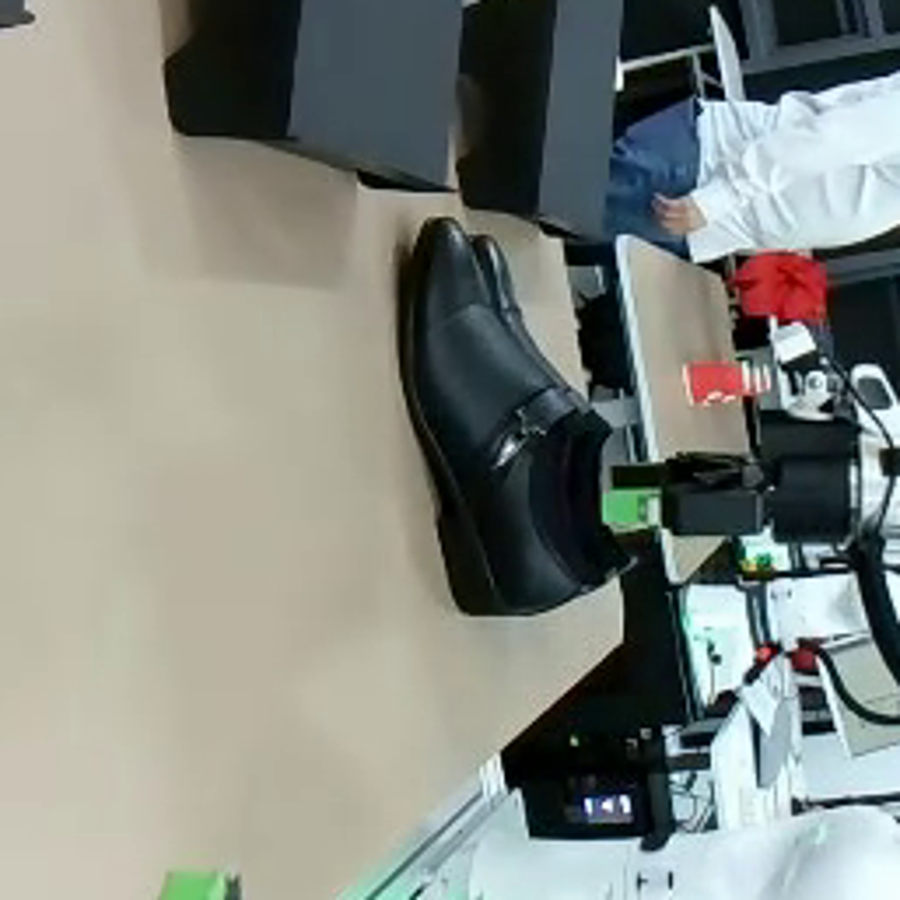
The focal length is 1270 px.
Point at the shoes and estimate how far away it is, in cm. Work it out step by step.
Position in the image: (499, 421)
Opposite edges: (461, 220), (553, 609)
Size in pixels = √((553 - 461)² + (609 - 220)²) = 400 px
Real size ≈ 26.8 cm
Distance from the camera = focal length · real size / size in pixels = 1270 · 26.8 / 400 = 85.1 cm
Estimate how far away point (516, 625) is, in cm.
95.2
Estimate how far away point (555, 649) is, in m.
1.031
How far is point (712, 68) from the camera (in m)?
4.600
